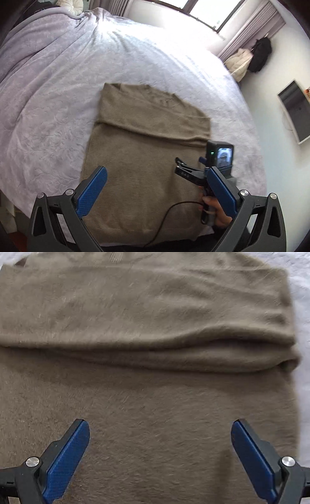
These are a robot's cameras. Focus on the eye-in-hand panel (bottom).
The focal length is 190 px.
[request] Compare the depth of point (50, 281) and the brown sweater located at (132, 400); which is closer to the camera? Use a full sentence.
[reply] Depth-wise, of point (50, 281) and the brown sweater located at (132, 400), the nearer is the brown sweater located at (132, 400).
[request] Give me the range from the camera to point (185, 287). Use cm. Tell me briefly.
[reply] Point (185, 287) lies at roughly 18.0 centimetres from the camera.
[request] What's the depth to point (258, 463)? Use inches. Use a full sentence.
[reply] From where the picture was taken, point (258, 463) is about 2.8 inches away.
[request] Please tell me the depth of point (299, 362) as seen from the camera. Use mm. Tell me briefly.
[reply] Point (299, 362) appears at a camera distance of 139 millimetres.
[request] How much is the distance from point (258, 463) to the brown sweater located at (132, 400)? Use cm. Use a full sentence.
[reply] distance from point (258, 463) to the brown sweater located at (132, 400) is roughly 9.4 centimetres
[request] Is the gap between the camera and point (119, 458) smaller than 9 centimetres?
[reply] No.
